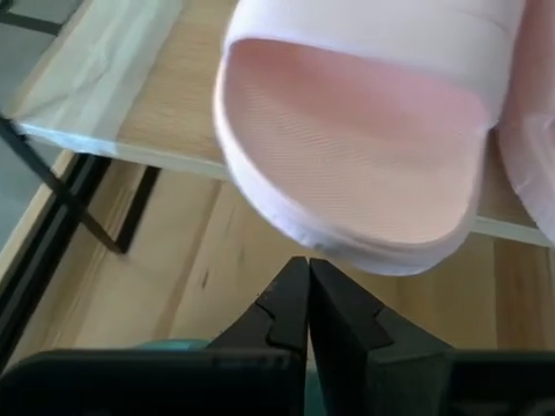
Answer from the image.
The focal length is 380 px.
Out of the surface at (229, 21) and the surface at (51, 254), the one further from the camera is the surface at (51, 254).
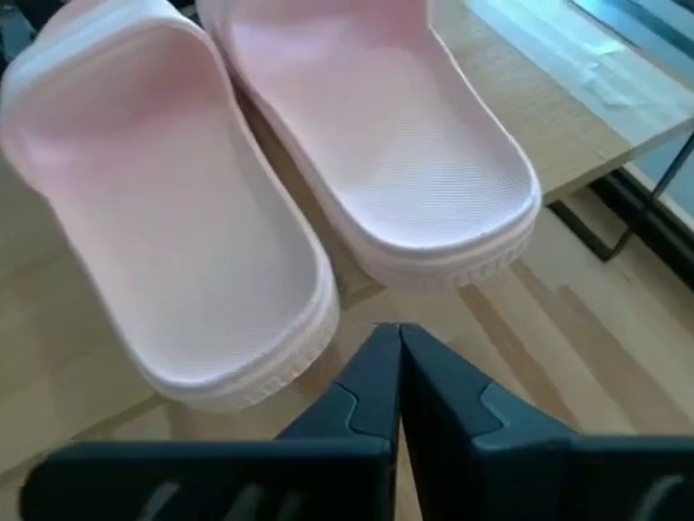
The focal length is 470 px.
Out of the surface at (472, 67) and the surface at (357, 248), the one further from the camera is the surface at (472, 67).
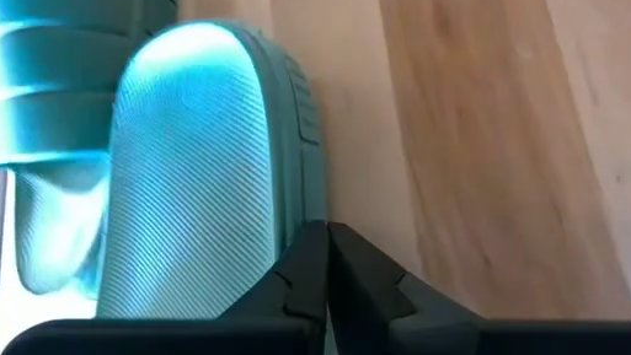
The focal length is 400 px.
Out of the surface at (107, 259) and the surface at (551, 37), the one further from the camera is the surface at (107, 259).
